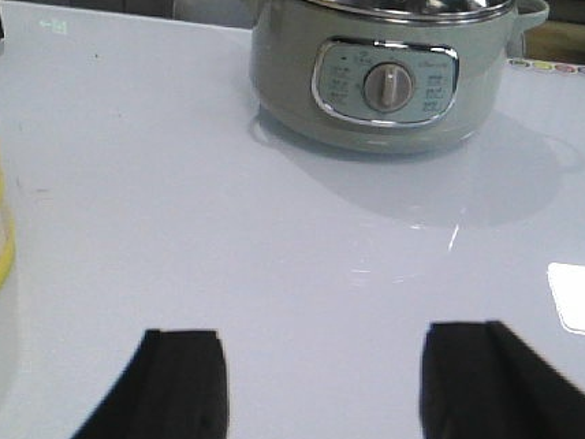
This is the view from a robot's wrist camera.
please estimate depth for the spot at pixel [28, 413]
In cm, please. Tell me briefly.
37.5 centimetres.
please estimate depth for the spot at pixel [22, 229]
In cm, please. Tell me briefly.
49.9 centimetres.
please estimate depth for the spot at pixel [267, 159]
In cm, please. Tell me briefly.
60.0 centimetres.
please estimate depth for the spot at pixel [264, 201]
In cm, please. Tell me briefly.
54.5 centimetres.
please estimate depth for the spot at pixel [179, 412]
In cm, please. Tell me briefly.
9.2 centimetres.
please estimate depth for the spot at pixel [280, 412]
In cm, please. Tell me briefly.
37.9 centimetres.
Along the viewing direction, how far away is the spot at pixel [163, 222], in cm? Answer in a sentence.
The depth is 51.6 centimetres.
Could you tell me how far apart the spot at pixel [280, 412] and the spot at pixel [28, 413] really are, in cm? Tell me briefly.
Estimated: 13.6 centimetres.
